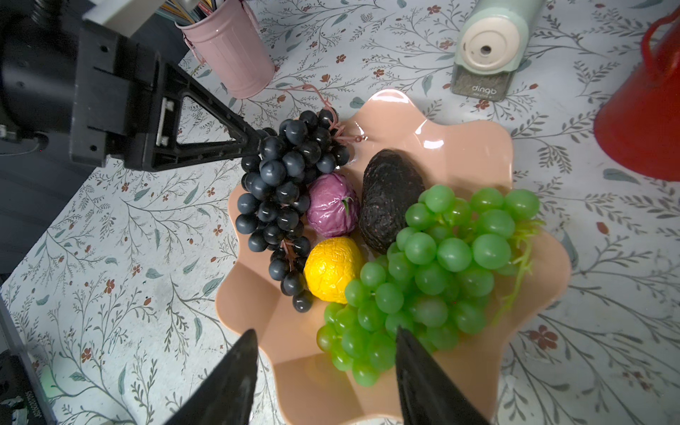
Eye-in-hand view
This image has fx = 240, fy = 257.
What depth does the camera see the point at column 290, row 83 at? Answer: 382 mm
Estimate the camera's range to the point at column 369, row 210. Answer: 193 mm
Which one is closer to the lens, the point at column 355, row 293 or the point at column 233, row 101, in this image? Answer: The point at column 355, row 293
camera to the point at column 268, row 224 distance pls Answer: 204 mm
